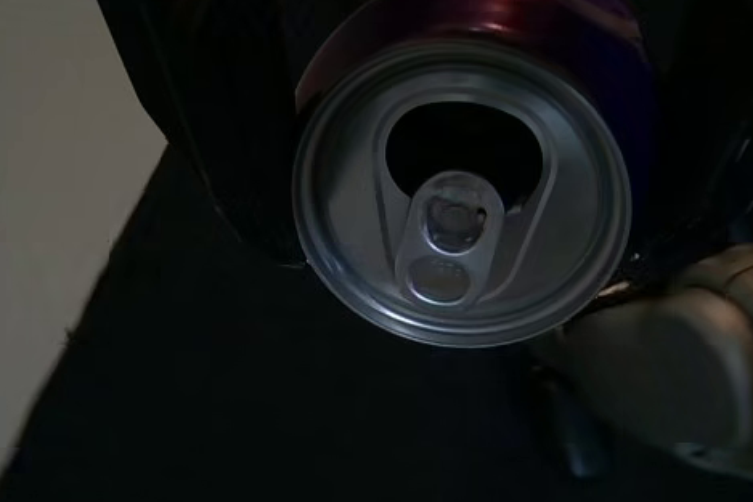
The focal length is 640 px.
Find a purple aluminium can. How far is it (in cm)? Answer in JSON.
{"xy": [479, 106], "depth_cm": 8.0}
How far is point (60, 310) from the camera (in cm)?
61.8
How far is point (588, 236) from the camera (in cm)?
8.7
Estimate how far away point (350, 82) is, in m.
0.077
